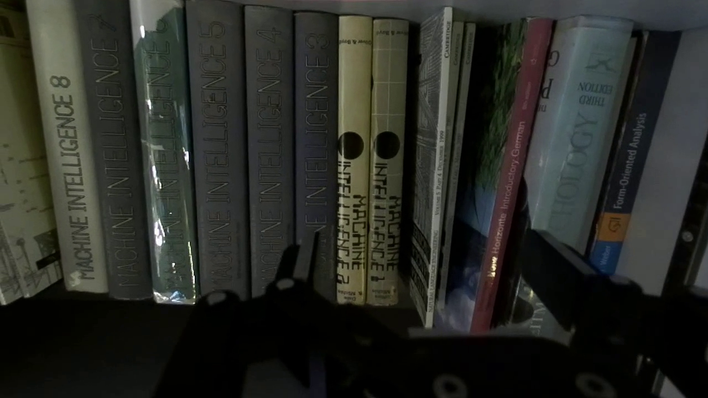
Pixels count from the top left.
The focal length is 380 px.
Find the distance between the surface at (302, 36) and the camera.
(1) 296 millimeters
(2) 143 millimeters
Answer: (1) 296 millimeters
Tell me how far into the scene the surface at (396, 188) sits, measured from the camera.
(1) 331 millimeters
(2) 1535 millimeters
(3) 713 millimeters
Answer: (1) 331 millimeters
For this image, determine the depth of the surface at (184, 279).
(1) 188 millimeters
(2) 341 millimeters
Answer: (2) 341 millimeters
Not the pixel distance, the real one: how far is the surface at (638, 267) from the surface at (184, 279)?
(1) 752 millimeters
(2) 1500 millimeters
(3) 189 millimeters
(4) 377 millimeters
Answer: (4) 377 millimeters
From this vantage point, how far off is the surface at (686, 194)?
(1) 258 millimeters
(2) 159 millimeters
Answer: (1) 258 millimeters
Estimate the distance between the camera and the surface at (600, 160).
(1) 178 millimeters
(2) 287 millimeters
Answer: (2) 287 millimeters
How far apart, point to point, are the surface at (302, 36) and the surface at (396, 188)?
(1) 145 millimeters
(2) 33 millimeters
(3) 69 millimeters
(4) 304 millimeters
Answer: (1) 145 millimeters
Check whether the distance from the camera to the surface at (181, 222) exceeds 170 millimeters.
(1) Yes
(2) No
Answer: (1) Yes
